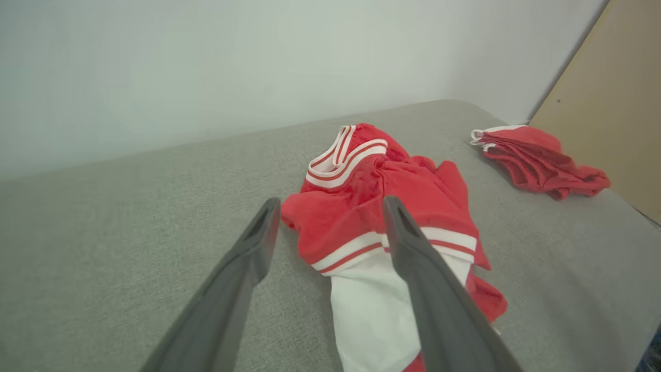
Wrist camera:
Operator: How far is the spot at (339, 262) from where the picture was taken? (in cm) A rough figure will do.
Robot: 18 cm.
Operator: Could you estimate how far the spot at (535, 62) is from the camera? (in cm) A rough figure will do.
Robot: 89 cm.
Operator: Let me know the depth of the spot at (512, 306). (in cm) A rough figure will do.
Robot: 24 cm.
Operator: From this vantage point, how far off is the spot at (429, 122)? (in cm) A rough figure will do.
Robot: 48 cm.
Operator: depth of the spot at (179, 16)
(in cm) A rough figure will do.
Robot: 36 cm.
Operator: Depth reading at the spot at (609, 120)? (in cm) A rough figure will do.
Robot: 90 cm.
